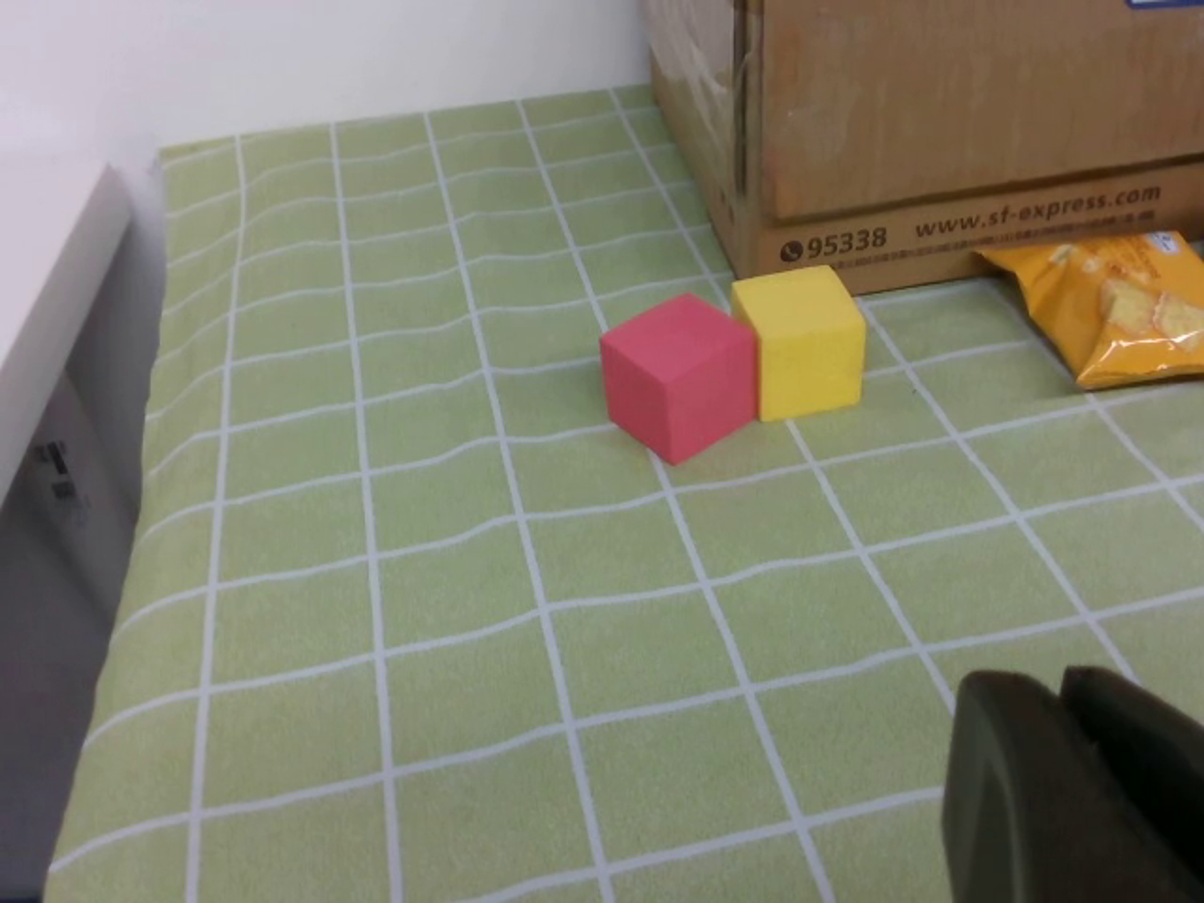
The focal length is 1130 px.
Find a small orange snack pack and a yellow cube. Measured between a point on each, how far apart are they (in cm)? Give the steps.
Small orange snack pack: pixel (1118, 301), depth ≈ 37.5 cm
Yellow cube: pixel (809, 324), depth ≈ 36.5 cm
Offset in the image plane ≈ 10.3 cm
Depth offset = 37.5 - 36.5 = 1.0 cm
Total distance = sqrt(offset in the image plane^2 + depth offset^2) = sqrt(10.3^2 + 1.0^2) = 10.3 cm
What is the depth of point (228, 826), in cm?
28.5
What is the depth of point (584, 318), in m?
0.44
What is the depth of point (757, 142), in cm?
38.6
